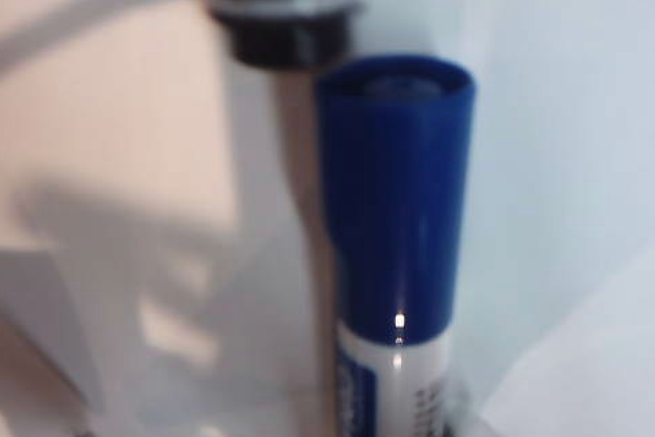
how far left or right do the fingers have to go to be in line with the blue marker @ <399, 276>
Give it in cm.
1.7 cm to the right
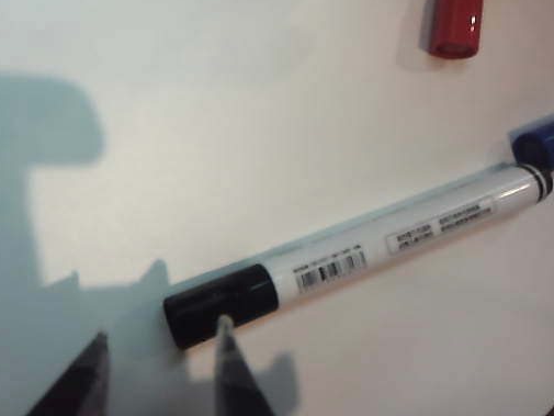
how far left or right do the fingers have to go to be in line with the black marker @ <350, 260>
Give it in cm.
5.1 cm to the right
